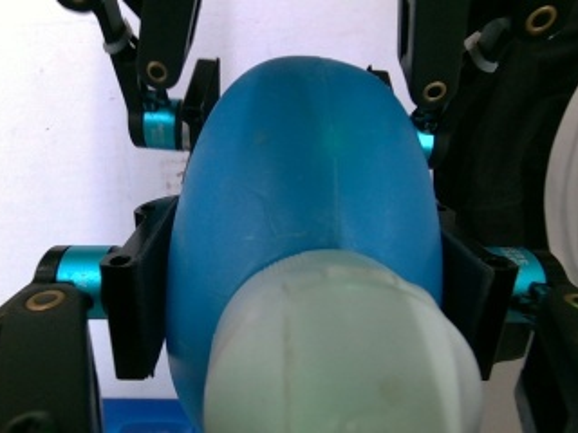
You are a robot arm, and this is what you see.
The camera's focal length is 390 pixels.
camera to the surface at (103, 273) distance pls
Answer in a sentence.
Looking through the camera, the surface at (103, 273) is about 71 mm away.
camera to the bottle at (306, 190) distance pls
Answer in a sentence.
Looking through the camera, the bottle at (306, 190) is about 71 mm away.
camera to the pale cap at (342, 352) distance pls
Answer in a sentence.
Looking through the camera, the pale cap at (342, 352) is about 50 mm away.
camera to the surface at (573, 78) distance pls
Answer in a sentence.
Looking through the camera, the surface at (573, 78) is about 404 mm away.
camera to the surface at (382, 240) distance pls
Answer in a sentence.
Looking through the camera, the surface at (382, 240) is about 71 mm away.
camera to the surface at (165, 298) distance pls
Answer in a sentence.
Looking through the camera, the surface at (165, 298) is about 85 mm away.
